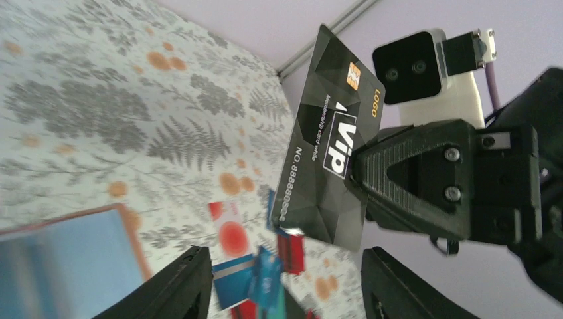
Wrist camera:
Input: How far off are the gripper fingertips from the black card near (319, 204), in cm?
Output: 2.6 cm
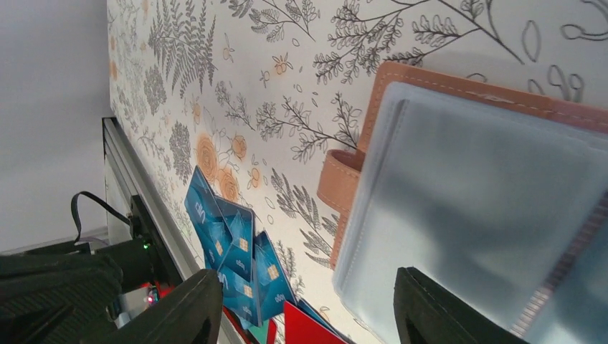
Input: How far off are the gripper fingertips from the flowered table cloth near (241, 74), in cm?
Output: 15.4 cm
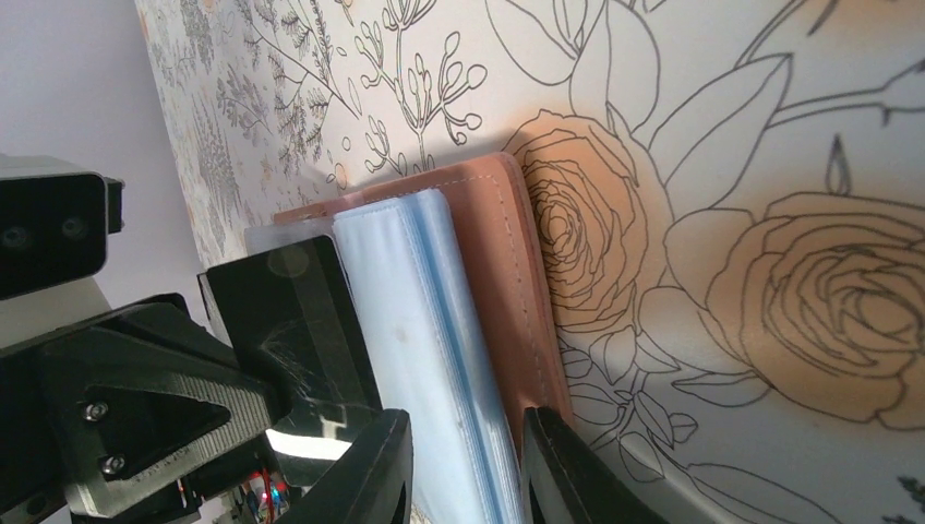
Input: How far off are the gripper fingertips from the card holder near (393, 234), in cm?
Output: 4.5 cm
